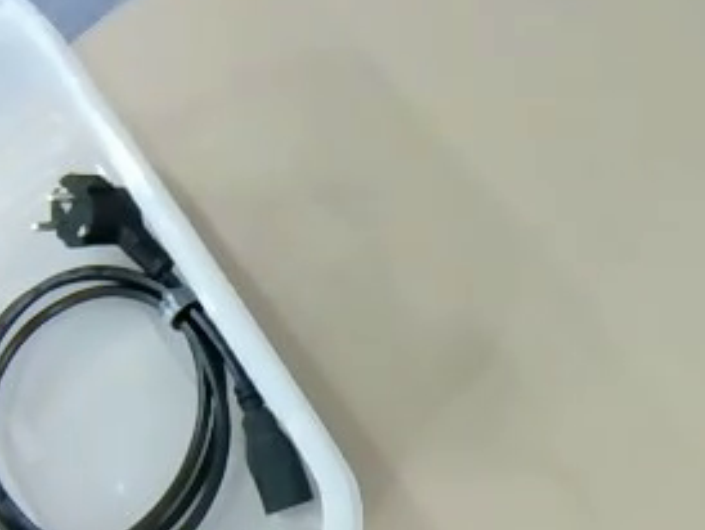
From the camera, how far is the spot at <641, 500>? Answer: 40.1 centimeters
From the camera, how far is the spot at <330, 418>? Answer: 44.3 centimeters
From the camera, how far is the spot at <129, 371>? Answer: 46.9 centimeters
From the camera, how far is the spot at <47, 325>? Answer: 48.6 centimeters
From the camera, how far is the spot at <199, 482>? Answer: 41.6 centimeters
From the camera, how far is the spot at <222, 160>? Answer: 49.8 centimeters
